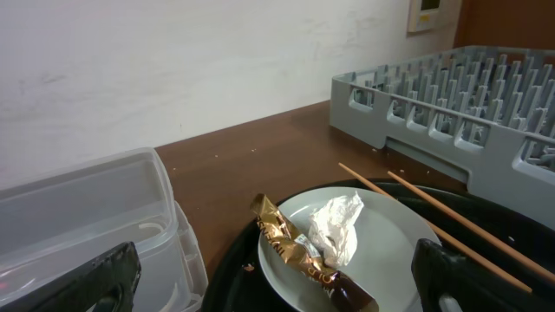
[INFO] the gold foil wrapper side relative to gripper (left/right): right
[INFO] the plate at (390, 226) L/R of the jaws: right
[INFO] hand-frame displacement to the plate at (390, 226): right 13.5 cm, down 15.2 cm, forward 19.5 cm
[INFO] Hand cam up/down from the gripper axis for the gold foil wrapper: down
